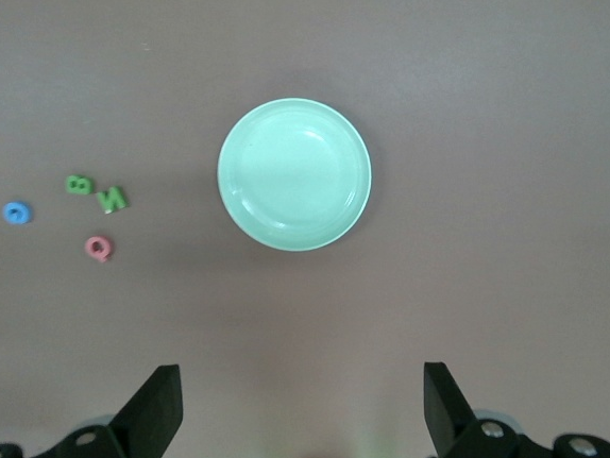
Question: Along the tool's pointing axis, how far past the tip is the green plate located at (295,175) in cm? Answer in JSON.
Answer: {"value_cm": 40.3}

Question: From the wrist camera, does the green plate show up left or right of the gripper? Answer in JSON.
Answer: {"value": "left"}

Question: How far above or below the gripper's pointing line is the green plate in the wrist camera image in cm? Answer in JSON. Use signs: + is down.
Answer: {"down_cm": -7.4}

